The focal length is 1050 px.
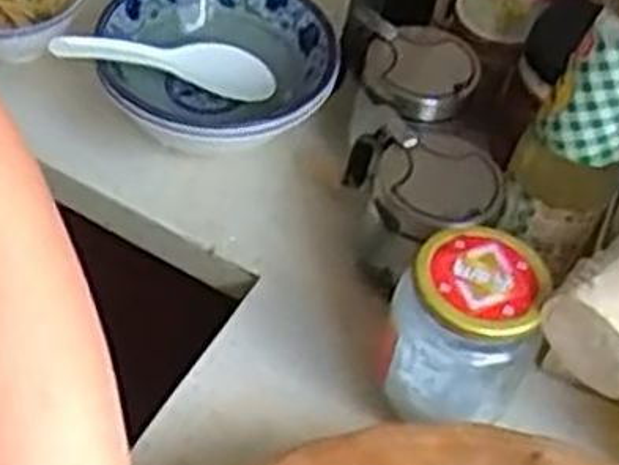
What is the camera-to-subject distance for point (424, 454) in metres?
0.558

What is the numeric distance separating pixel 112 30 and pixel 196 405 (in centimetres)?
28.5

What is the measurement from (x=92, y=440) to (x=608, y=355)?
0.980ft

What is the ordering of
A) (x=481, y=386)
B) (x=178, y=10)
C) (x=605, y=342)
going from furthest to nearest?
(x=178, y=10)
(x=481, y=386)
(x=605, y=342)

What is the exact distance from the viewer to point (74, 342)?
361 mm

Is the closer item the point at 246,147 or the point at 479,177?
the point at 479,177

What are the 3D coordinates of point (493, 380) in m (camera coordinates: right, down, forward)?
(0.098, 0.081, 0.613)

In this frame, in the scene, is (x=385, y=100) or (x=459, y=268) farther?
(x=385, y=100)

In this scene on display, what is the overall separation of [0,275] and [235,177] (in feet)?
1.428

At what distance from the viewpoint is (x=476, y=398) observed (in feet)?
2.075

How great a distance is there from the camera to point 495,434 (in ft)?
1.882

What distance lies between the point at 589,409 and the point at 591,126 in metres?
0.197

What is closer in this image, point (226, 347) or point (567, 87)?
point (567, 87)

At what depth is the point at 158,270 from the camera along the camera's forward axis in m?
0.776

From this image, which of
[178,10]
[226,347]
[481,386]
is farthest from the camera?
[178,10]

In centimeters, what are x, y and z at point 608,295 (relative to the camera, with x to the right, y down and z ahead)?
(14.6, 3.0, 56.2)

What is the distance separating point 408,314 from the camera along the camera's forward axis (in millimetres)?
614

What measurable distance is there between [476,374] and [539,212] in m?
0.113

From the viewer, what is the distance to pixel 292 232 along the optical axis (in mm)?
759

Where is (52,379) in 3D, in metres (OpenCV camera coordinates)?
(-0.087, 0.050, 0.350)

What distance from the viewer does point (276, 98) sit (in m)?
0.803

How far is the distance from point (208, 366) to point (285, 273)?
9.3 centimetres

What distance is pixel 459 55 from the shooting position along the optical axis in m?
0.745
